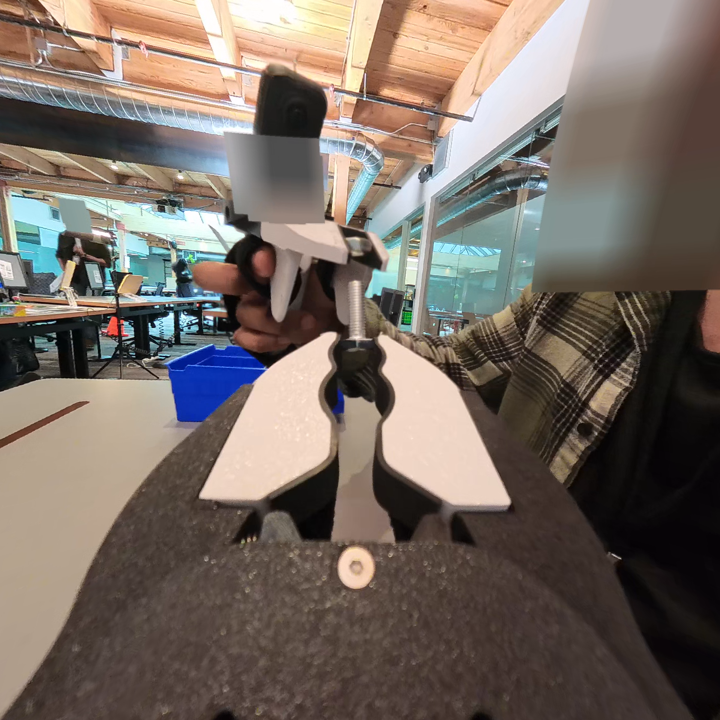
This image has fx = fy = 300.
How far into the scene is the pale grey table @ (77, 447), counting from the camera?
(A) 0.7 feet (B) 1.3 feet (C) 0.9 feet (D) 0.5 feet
B
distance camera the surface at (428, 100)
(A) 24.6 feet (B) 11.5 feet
B
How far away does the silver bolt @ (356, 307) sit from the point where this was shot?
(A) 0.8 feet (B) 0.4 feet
B
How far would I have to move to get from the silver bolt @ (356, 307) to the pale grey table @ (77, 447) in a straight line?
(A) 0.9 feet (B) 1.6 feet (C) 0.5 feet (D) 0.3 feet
B
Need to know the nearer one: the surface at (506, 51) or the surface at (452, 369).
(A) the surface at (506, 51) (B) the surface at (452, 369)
B
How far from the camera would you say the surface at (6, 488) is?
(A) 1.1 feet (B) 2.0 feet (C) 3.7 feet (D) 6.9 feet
A
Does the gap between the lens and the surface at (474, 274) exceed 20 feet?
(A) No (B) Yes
A
